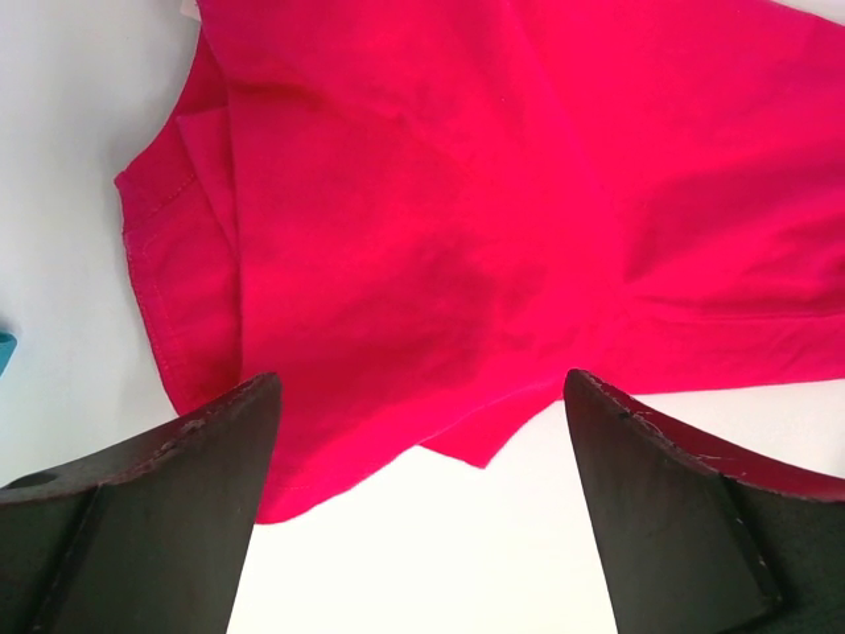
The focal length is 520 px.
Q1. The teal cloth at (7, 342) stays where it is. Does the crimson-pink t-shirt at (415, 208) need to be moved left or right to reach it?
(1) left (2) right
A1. (1) left

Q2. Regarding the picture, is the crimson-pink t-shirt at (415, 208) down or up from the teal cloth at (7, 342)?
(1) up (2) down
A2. (1) up

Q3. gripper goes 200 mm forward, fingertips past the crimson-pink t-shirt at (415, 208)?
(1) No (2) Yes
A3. (2) Yes

